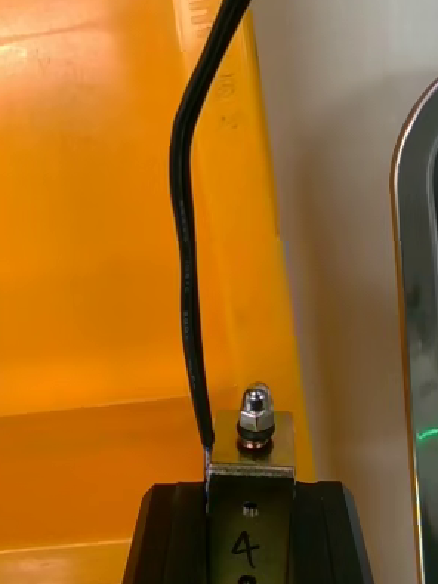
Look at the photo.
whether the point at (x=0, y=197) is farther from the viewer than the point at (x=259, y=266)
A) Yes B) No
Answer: A)
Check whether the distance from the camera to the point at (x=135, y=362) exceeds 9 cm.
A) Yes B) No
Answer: A)
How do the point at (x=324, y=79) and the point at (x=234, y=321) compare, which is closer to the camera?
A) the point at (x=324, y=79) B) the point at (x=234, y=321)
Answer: B)
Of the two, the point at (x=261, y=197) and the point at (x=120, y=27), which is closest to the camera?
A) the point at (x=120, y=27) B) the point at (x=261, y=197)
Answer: B)
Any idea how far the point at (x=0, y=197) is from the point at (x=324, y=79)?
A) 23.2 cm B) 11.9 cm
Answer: B)
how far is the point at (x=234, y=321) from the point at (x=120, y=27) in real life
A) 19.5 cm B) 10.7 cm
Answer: B)
